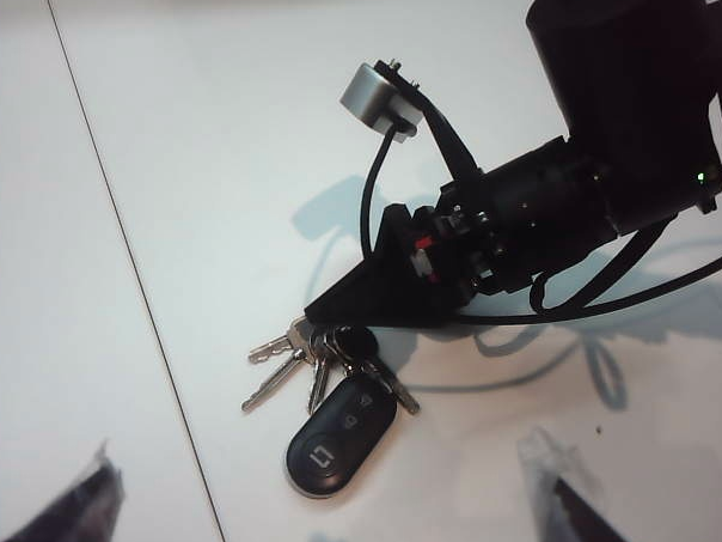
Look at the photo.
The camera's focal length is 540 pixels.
Prompt: Depth reading at the point at (306, 377)? Reply in plain English.
Response: The distance from the camera to the point at (306, 377) comes out to 30.5cm.

Prompt: How much farther than the point at (371, 424) is the point at (452, 53) from the camera? Reply in plain English.
Response: The difference in camera distance, the point at (452, 53) minus the point at (371, 424), is 20.7cm.

Prompt: In this picture, how far from the camera is the point at (502, 73)? Reply in plain English.
Response: The z-distance from the camera to the point at (502, 73) is 48.2cm.

Prompt: What distance is there between the point at (371, 424) and the point at (126, 419)? Reply in plain English.
Response: Measured point to point, the point at (371, 424) and the point at (126, 419) are 12.5cm apart.

